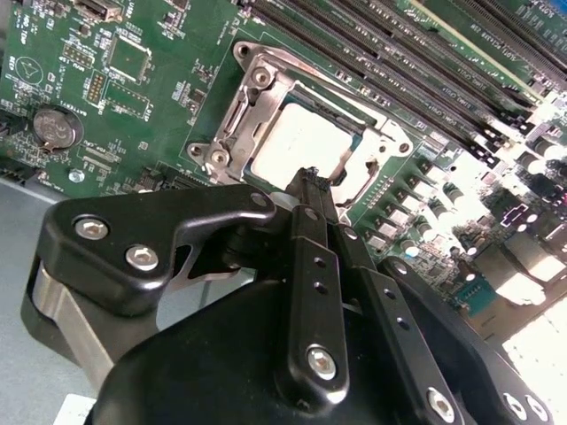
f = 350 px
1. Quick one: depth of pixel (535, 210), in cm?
around 20.0cm
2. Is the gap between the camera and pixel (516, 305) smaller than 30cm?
yes
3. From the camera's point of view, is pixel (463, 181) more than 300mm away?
no
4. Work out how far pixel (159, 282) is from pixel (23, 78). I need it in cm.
around 16.0cm
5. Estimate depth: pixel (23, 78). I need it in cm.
around 16.7cm
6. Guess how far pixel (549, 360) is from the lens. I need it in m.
around 0.187m
